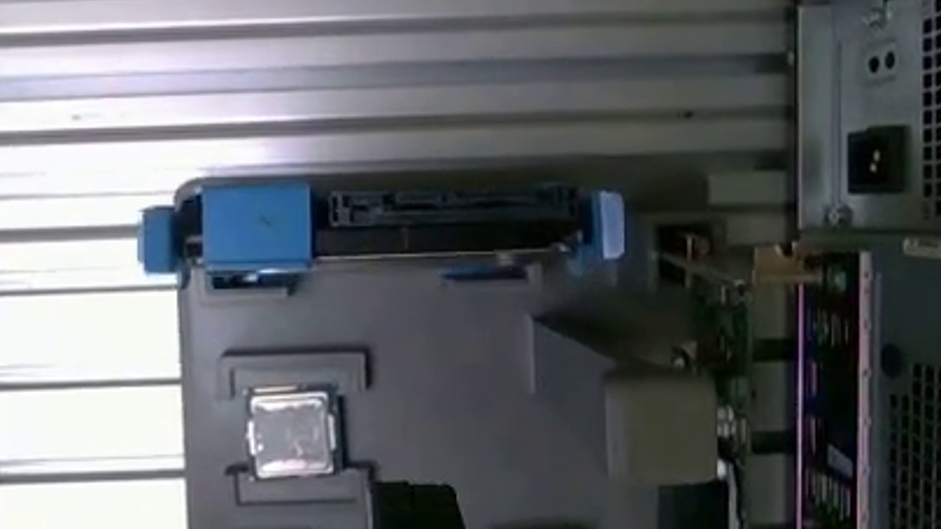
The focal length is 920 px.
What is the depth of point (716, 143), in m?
0.377
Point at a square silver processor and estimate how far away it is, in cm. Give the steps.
Position in the image: (289, 420)
Edge pixels: (248, 434), (336, 434)
Size in the image = 336 − 248 = 88 px
Physical size ≈ 3.5 cm
Depth = focal length × physical size ÷ size in the image = 920 × 3.5 ÷ 88 = 36.6 cm
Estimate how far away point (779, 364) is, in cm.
38.3
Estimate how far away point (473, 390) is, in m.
0.373
